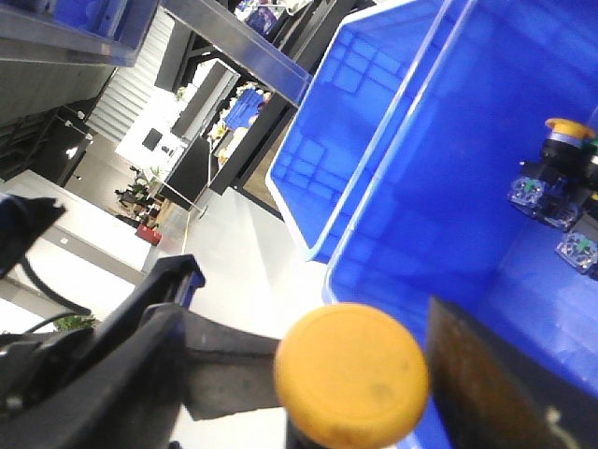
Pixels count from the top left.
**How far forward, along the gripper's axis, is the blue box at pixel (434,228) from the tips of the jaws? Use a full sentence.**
Projected onto the approach axis, the distance from the fingertips to the blue box at pixel (434,228) comes to 30.8 cm.

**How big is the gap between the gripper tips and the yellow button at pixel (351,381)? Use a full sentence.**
From the fingertips, the distance to the yellow button at pixel (351,381) comes to 1.5 cm.

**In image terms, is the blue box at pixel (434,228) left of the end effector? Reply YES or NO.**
NO

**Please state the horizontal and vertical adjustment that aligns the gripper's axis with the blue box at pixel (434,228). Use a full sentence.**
The sideways and vertical offset from the gripper's axis to the blue box at pixel (434,228) is 12.6 cm to the right and 9.6 cm down.

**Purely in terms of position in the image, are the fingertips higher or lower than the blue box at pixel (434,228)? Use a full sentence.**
The fingertips are lower in the image.

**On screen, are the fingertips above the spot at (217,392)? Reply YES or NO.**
YES.

